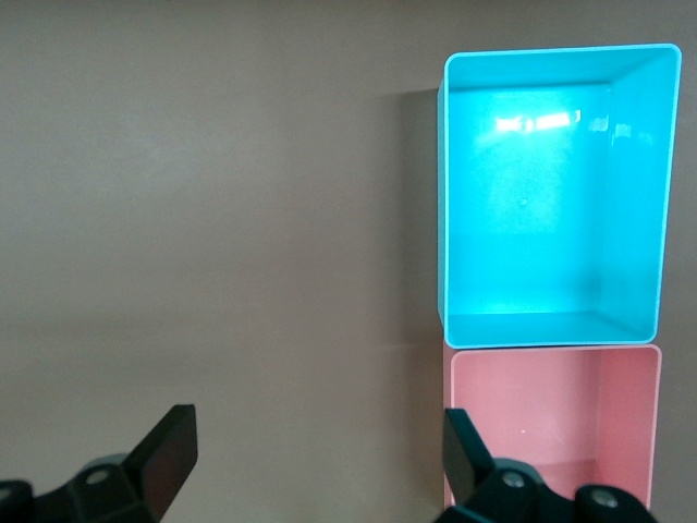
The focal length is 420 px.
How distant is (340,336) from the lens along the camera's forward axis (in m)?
0.586

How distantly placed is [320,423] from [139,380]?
0.268 meters

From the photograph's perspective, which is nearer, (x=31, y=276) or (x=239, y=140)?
(x=239, y=140)

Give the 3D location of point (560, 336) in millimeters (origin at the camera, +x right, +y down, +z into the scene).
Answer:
(251, 87, 502)

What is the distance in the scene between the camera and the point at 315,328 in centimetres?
58.5

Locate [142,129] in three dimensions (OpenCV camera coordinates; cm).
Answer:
(-27.5, -17.6, 54.9)

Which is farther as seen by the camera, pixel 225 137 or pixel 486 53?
pixel 225 137

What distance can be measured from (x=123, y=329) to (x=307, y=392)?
276 millimetres

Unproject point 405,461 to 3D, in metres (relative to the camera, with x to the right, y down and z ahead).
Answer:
(0.080, 0.290, 0.613)

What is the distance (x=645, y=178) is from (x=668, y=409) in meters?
0.341

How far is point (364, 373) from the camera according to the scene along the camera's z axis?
0.593 m

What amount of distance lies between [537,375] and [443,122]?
372mm

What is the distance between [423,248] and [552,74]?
257mm

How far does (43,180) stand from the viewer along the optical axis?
0.563m

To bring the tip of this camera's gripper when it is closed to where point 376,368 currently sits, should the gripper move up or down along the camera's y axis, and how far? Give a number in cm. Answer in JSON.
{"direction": "down", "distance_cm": 8.8}

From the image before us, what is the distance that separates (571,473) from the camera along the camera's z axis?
61.0 cm

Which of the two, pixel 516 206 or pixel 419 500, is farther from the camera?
pixel 419 500

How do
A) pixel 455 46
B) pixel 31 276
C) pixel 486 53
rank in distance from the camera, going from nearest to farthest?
1. pixel 486 53
2. pixel 455 46
3. pixel 31 276

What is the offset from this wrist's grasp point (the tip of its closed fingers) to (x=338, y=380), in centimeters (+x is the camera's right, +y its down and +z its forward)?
(-0.8, 10.6, 43.2)

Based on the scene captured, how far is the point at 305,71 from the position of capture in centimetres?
53.3

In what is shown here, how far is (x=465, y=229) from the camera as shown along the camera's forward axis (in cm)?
56.3

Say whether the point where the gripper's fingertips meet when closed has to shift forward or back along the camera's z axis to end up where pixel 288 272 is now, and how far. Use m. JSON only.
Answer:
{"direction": "forward", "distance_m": 0.410}

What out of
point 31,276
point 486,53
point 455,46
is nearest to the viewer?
point 486,53

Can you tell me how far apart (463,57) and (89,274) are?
55.1 cm

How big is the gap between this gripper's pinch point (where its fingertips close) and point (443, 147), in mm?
376

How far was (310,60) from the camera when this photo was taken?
530 millimetres

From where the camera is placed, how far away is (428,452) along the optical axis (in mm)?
610
